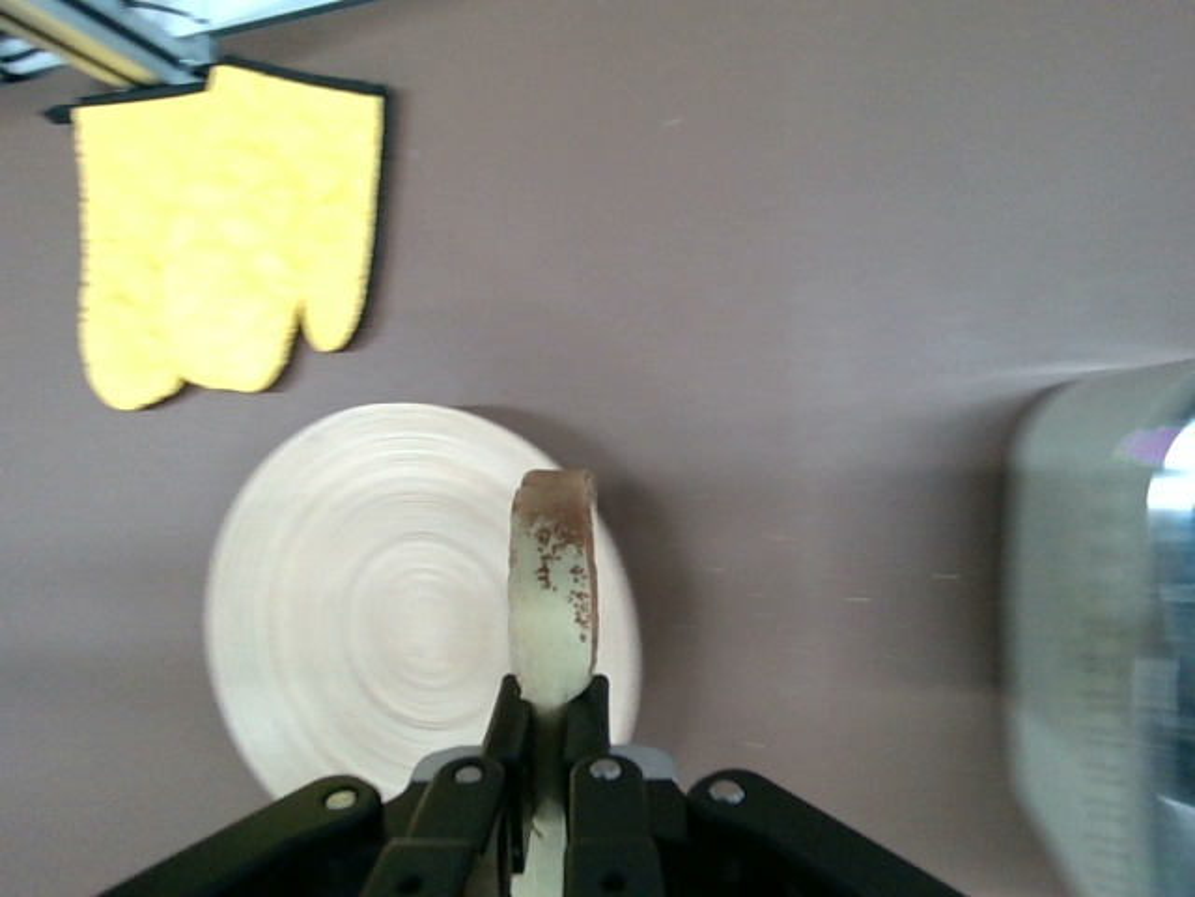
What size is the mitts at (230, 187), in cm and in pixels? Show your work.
True size ≈ 22.8 cm
Opposite edges: (226, 64), (237, 391)
Size in pixels = √((237 − 226)² + (391 − 64)²) = 327 px
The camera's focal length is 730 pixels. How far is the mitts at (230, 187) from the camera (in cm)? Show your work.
Distance from the camera = focal length × true size / size in pixels = 730 × 22.8 / 327 = 50.9 cm
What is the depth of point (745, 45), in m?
0.43
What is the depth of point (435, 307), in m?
0.49
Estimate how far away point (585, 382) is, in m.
0.46
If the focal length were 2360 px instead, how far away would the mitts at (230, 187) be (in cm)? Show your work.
Distance from the camera = focal length × true size / size in pixels = 2360 × 22.8 / 327 = 164.6 cm
